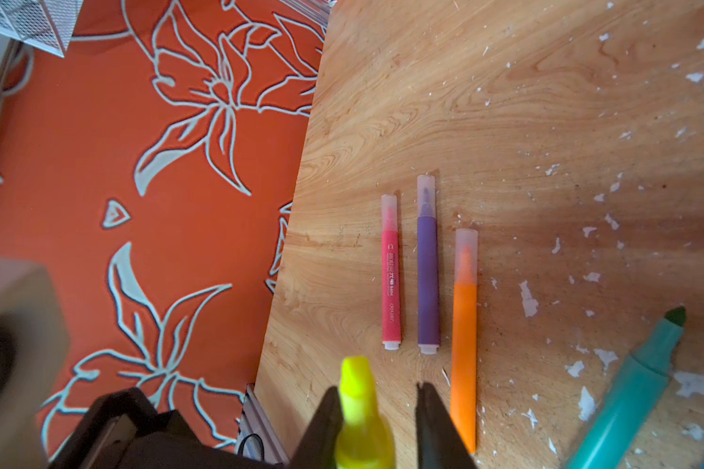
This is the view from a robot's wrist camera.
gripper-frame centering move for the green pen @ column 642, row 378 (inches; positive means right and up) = [4.2, -0.9]
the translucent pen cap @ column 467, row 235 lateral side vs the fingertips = right
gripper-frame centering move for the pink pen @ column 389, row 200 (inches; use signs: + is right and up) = [0.2, -1.4]
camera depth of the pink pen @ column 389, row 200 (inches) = 12.4
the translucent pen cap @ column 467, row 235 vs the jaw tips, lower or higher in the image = higher
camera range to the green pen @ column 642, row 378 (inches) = 5.1
